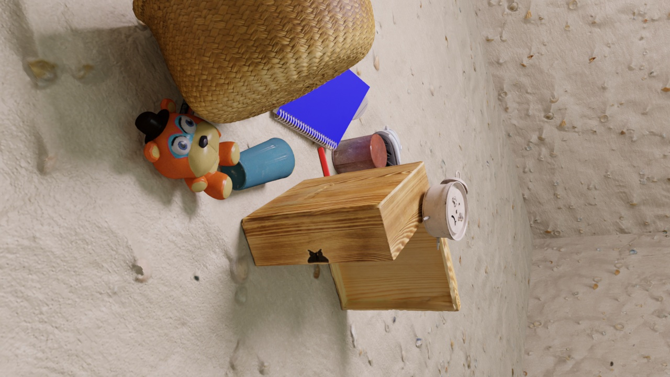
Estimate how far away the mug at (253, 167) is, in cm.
84.5
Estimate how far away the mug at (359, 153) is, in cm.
116.1
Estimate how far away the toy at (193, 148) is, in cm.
70.6
